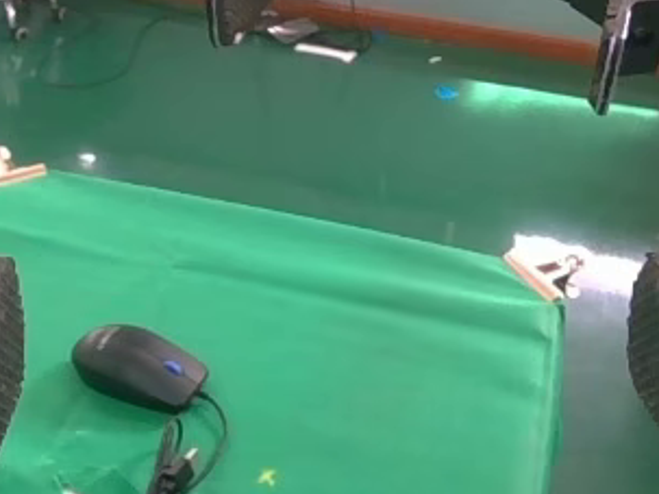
Prompt: Quick one: depth of pixel (33,94)? Answer in feet. Leave out the unit.
Response: 10

Prompt: How far apart, point to point, are pixel (33,94) and pixel (425,225)? Answer in feet. Leave out the unit.
Response: 5

Prompt: distance from pixel (338,3) to pixel (414,131)? Answer in feet. Leave out the unit.
Response: 3

Prompt: I'm trying to tell which is farther from the camera, pixel (338,3) or pixel (349,410).
Response: pixel (338,3)

Prompt: For pixel (44,196) and pixel (425,225), which is farther from the camera?
Response: pixel (425,225)

Prompt: Can you tell how far pixel (414,131) is from the camera? Answer in feet. Leave out the unit.
Response: 10

